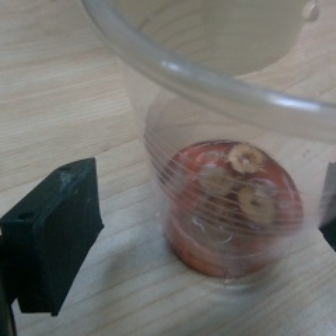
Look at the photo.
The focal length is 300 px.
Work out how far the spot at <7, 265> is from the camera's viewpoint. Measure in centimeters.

6.8 centimeters

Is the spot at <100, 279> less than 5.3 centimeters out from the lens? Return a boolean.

false

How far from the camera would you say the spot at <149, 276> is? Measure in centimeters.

11.6 centimeters

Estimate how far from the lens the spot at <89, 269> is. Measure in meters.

0.118 meters

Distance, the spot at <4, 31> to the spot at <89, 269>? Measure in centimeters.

16.8 centimeters

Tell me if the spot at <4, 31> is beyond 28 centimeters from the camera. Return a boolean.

false

